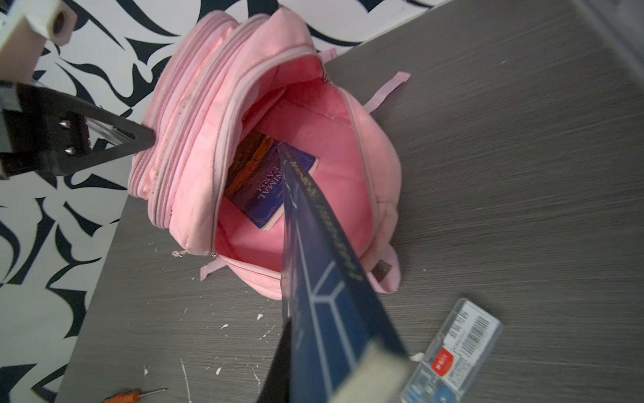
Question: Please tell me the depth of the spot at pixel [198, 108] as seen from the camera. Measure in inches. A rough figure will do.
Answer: 8 in

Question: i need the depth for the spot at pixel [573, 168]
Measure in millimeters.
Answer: 248 mm

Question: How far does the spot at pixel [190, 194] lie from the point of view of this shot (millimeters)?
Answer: 212 mm

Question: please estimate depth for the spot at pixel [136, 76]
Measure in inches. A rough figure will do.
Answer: 24 in

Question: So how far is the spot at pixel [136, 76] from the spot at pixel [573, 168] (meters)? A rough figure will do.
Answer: 0.89 m

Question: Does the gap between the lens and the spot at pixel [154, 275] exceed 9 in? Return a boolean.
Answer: true

